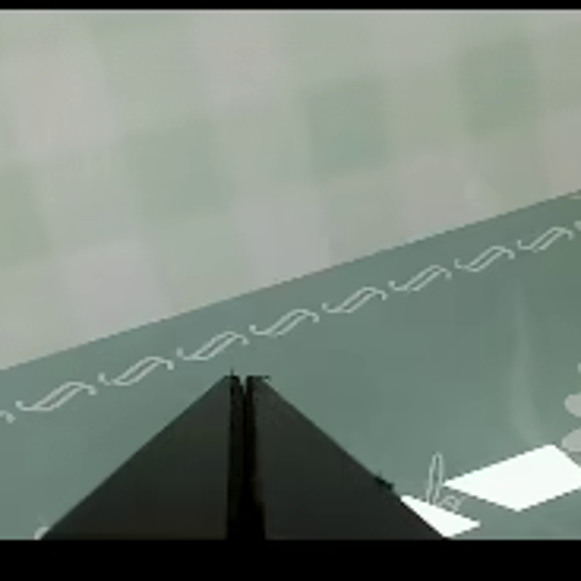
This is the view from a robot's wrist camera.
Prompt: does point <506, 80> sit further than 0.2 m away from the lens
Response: yes

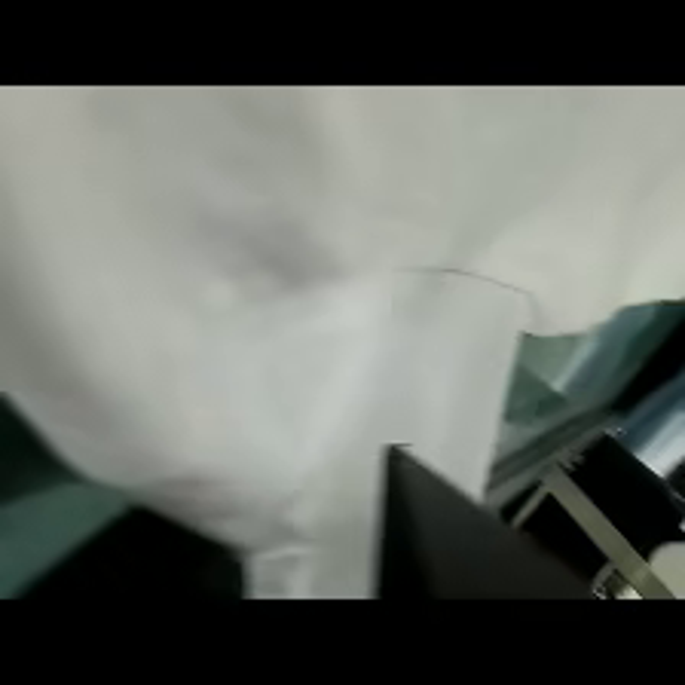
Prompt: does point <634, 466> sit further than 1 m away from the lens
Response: no

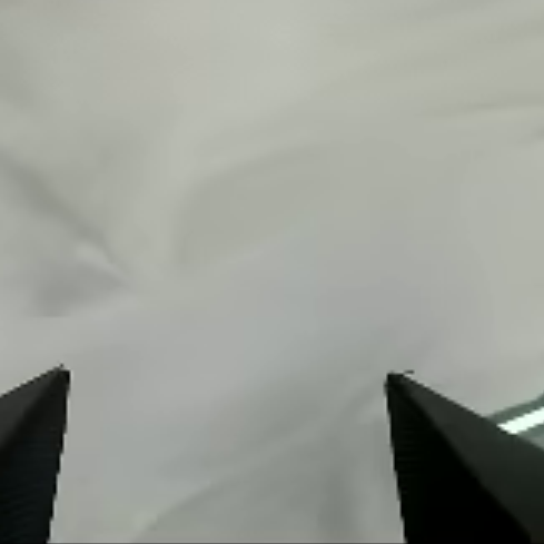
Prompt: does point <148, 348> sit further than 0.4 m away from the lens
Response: no

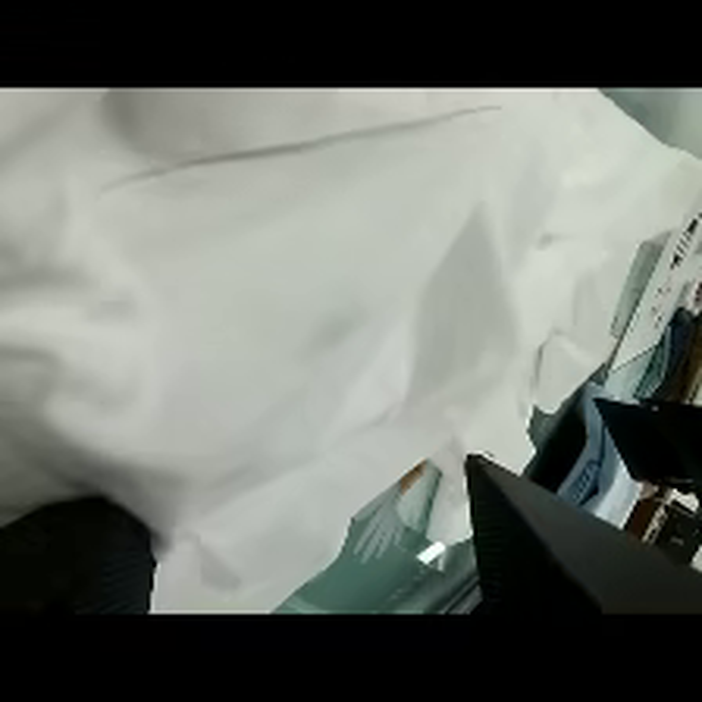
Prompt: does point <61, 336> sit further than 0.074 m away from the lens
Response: yes

